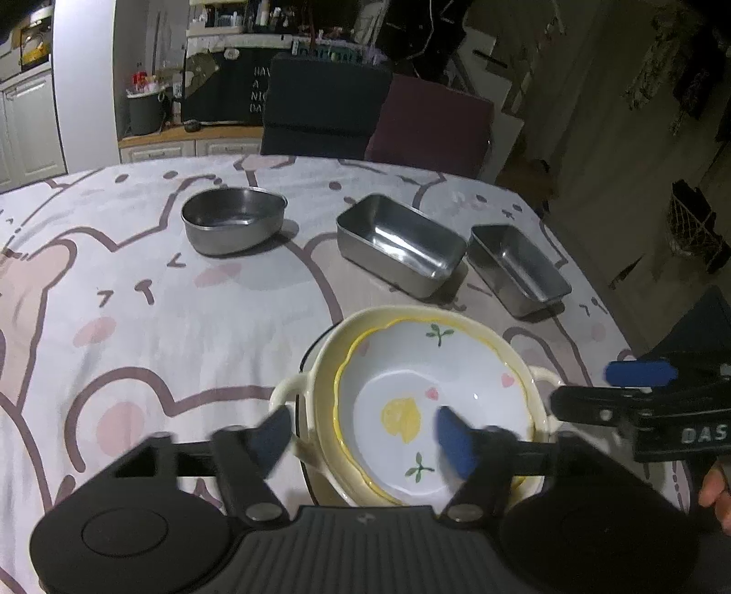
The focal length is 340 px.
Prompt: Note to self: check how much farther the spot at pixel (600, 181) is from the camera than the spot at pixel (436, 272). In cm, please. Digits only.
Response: 160.2

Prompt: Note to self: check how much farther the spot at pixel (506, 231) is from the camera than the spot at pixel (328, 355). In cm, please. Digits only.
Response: 22.0

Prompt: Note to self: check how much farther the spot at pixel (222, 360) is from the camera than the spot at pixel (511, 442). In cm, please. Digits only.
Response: 18.0

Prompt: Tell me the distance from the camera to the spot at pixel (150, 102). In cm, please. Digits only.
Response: 132.8

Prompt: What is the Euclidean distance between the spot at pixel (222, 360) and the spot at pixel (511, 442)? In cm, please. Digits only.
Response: 24.4

